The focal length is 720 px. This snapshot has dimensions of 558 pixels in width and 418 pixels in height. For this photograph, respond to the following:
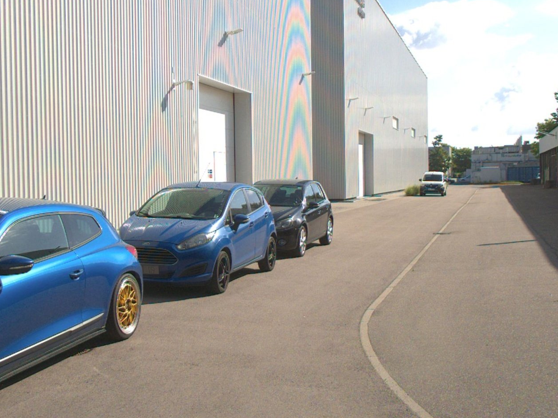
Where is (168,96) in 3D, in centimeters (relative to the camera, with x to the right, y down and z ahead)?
(-298, -288, 1905)

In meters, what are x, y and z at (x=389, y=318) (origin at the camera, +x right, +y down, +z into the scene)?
(1.27, 1.20, 8.35)

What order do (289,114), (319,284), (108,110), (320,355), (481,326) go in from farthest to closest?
(289,114), (108,110), (319,284), (481,326), (320,355)

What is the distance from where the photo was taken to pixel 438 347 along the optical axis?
687cm

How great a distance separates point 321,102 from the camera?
43.5m

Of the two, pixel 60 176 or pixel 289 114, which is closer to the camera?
pixel 60 176

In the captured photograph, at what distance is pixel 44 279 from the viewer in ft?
18.3

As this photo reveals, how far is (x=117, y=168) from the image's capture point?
16436 millimetres

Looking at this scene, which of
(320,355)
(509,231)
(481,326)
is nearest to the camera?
(320,355)

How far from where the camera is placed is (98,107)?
51.2 ft

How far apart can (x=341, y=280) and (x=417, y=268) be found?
7.00 ft

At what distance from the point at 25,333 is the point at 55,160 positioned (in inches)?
362

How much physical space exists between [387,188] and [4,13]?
5025cm

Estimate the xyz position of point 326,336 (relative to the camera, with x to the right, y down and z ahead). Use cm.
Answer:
(48, 125, 739)

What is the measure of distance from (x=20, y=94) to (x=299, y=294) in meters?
6.63

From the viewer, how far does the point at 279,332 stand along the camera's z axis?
757 centimetres

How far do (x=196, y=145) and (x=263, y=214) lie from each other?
9664 millimetres

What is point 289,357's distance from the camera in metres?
6.49

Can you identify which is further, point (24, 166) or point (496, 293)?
point (24, 166)

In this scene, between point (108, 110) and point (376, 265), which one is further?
point (108, 110)

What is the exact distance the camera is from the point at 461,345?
685 centimetres

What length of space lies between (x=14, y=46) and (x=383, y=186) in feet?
156

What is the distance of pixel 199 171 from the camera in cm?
2107
